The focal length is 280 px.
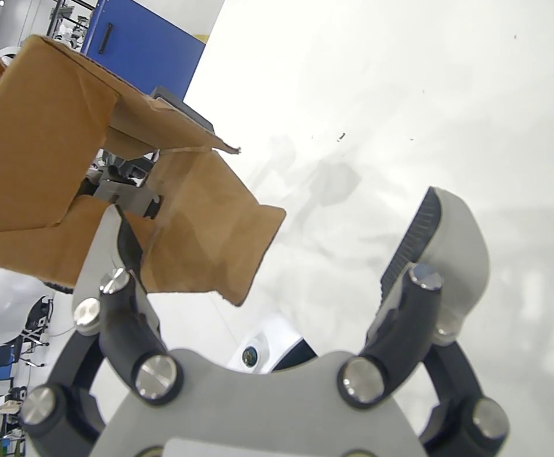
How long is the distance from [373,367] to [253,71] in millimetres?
484

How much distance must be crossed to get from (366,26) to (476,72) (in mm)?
144

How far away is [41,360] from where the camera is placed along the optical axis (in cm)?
376.2

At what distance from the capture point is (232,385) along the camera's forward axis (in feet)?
0.197

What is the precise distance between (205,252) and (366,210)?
0.622 ft

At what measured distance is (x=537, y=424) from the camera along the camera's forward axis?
0.189m

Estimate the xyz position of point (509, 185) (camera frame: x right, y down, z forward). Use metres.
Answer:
(0.172, -0.032, 0.212)

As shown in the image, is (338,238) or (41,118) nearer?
(41,118)

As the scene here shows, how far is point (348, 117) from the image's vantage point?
12.23 inches

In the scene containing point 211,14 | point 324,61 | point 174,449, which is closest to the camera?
point 174,449

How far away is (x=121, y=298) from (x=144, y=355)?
0.021 metres

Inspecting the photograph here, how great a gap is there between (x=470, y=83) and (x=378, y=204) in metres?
0.129

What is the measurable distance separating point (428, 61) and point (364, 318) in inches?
9.82

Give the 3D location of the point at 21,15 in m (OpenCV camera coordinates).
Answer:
(-4.588, -3.787, 3.979)

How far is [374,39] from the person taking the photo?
298 mm

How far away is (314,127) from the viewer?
34.1 centimetres

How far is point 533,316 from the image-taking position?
0.197 metres

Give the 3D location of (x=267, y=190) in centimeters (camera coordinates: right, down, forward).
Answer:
(-0.8, -5.3, 38.1)

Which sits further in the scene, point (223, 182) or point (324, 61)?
point (324, 61)

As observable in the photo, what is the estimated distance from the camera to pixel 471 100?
232 millimetres

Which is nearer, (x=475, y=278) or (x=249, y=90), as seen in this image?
(x=475, y=278)

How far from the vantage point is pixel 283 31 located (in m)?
0.407

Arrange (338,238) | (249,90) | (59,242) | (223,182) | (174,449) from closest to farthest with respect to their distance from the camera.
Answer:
1. (174,449)
2. (59,242)
3. (223,182)
4. (338,238)
5. (249,90)
